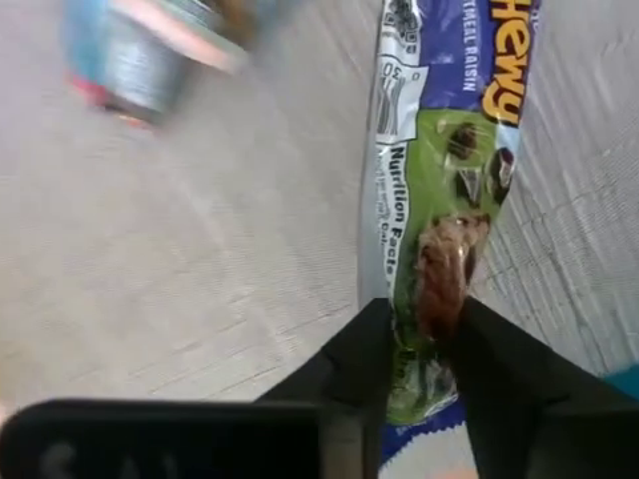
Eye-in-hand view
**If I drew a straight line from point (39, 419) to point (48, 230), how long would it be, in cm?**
Estimated: 18.0 cm.

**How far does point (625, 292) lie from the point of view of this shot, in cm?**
14.9 cm.

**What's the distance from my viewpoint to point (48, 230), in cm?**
About 19.3 cm from the camera.

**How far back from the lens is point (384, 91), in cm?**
Around 9.2 cm.

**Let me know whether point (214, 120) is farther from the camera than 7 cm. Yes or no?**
yes

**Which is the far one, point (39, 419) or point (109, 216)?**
Point (109, 216) is further.

